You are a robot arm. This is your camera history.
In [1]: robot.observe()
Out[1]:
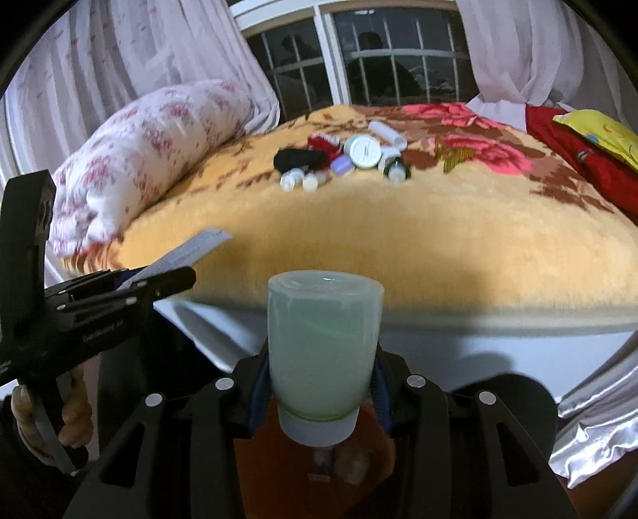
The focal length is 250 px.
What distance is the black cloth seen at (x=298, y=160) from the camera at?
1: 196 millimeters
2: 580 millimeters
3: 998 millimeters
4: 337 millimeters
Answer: 4
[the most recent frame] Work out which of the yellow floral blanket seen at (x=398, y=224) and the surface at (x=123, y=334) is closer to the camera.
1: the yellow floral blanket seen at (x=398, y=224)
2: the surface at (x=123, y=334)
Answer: 2
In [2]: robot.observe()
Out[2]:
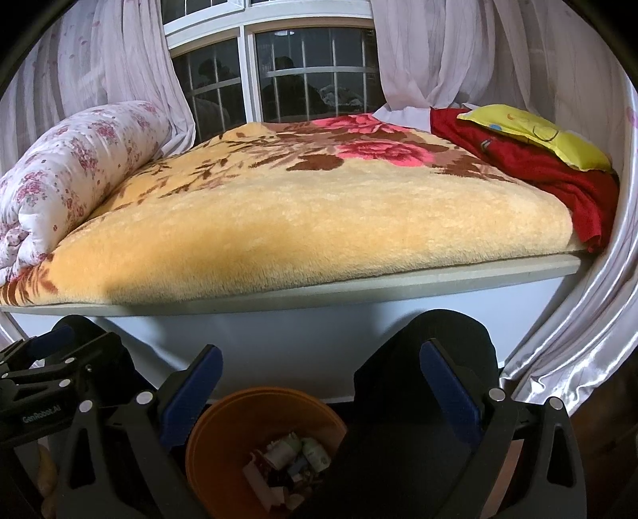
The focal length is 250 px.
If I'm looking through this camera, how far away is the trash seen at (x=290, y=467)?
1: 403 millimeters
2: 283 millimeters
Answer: 1
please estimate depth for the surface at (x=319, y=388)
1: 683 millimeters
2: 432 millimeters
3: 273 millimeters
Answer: 2
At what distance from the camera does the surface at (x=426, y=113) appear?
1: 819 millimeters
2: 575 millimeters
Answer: 2
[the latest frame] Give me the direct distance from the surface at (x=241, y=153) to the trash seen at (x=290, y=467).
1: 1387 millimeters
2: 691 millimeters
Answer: 2
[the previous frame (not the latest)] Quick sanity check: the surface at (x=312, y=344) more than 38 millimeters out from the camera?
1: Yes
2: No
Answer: 1
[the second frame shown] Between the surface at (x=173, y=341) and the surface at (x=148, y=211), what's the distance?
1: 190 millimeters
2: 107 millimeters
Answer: 1
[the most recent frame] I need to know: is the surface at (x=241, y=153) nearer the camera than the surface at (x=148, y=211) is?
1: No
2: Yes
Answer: 1
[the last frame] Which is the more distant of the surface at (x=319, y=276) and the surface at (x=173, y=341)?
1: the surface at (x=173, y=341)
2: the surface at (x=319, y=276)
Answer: 1
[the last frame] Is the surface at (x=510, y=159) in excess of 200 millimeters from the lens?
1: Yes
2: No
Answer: 1
